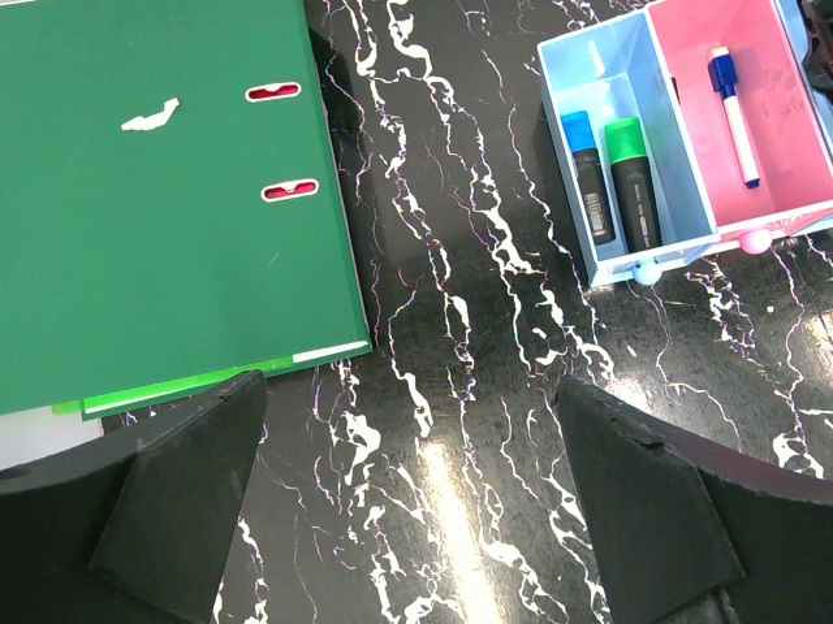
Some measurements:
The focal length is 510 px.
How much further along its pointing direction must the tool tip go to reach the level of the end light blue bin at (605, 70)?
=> About 32.2cm.
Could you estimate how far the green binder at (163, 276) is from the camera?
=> About 35.0cm.
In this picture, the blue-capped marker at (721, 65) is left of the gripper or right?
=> Right.
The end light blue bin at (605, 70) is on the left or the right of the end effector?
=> Right.
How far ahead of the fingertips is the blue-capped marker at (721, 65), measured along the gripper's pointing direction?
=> About 31.0cm.
